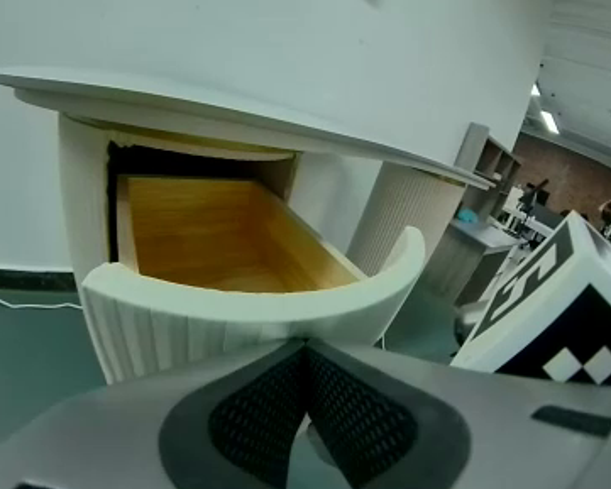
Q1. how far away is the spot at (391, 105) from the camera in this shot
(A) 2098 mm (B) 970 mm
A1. (B) 970 mm

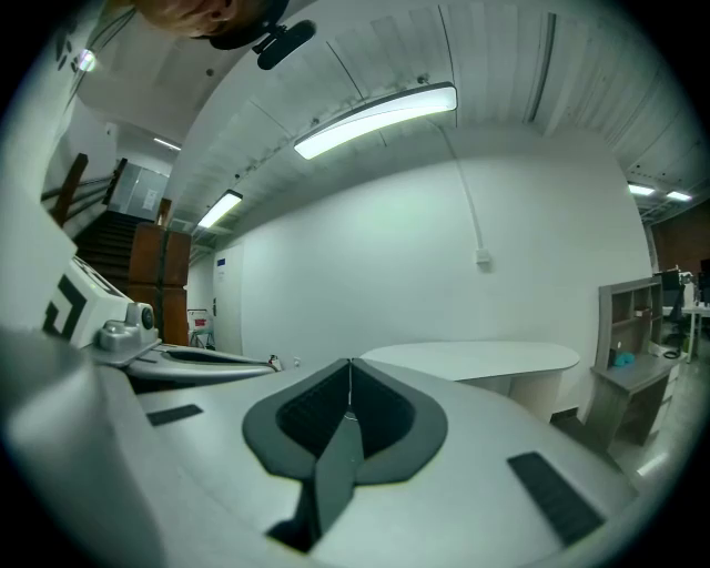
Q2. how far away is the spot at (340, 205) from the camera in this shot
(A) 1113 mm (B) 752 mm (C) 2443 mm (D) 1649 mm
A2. (D) 1649 mm

